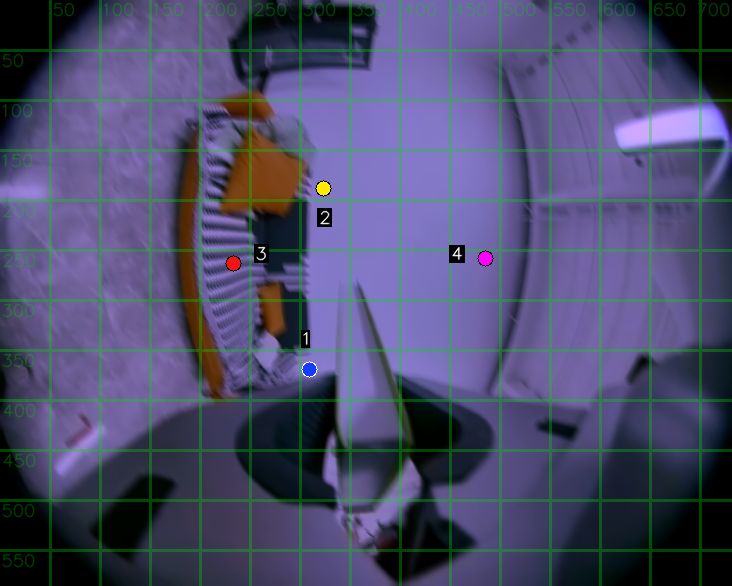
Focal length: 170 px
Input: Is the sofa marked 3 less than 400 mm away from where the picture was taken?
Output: No.
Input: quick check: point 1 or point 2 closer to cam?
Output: point 2
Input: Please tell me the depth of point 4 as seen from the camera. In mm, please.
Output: 1256
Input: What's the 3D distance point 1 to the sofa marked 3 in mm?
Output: 1051
